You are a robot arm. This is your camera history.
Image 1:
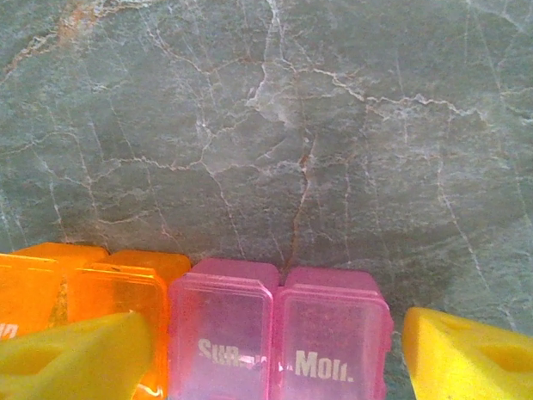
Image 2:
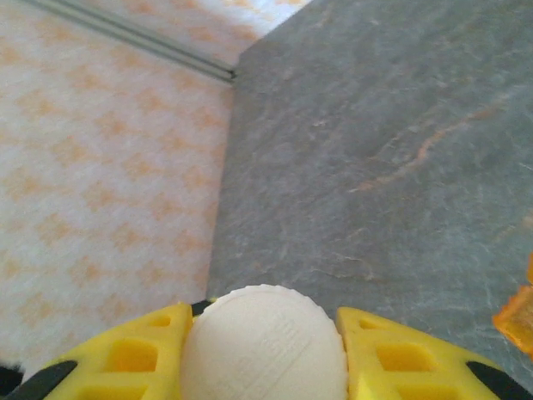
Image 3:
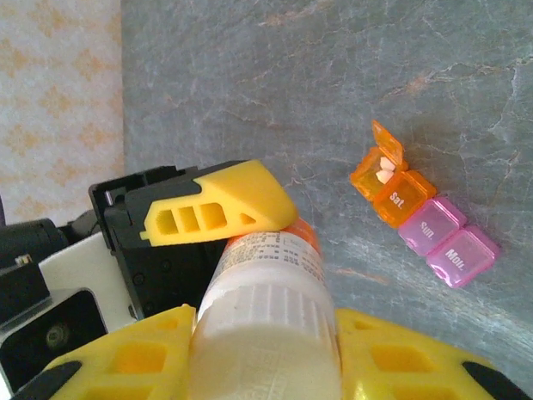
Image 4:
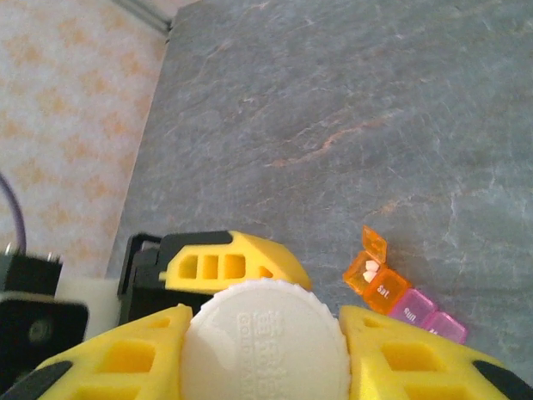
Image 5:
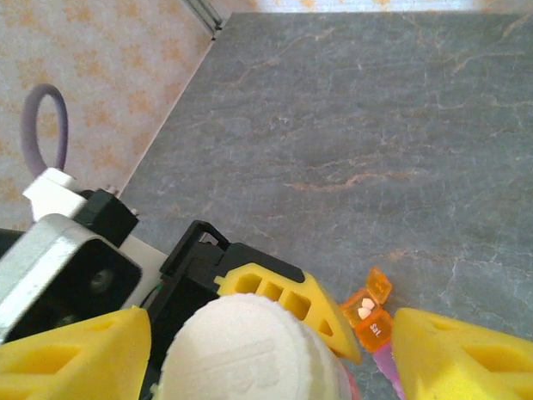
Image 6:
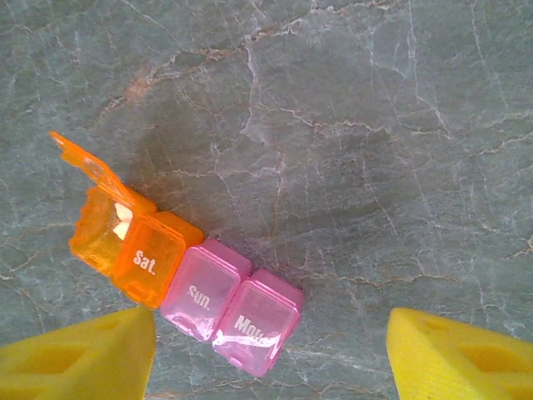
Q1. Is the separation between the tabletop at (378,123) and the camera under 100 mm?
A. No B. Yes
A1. A

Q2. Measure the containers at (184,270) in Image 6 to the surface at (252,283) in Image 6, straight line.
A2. 32 mm

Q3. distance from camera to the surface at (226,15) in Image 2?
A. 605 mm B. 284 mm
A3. A

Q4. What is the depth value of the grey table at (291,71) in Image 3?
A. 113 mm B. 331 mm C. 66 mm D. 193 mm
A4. B

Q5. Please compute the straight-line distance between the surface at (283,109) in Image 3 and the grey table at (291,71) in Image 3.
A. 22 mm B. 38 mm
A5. B

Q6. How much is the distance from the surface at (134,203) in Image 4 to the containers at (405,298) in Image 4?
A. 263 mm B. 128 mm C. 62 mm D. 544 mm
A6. D

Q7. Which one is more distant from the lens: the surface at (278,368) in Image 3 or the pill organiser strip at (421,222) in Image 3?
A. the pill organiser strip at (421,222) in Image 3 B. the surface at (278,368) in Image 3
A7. A

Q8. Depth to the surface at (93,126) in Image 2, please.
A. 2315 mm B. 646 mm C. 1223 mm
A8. B

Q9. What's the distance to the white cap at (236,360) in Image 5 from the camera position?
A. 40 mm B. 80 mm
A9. B

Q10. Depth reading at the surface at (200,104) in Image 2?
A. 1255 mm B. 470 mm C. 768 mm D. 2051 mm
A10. C

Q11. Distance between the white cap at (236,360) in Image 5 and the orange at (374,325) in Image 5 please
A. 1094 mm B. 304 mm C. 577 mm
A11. B

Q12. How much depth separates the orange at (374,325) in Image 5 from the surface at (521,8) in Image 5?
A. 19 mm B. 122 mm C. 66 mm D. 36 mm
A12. C

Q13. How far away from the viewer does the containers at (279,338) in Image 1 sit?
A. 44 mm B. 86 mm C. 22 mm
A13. B

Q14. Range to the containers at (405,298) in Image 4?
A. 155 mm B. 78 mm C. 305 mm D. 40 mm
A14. C

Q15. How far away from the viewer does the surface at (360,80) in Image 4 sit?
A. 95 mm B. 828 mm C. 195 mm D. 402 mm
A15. D

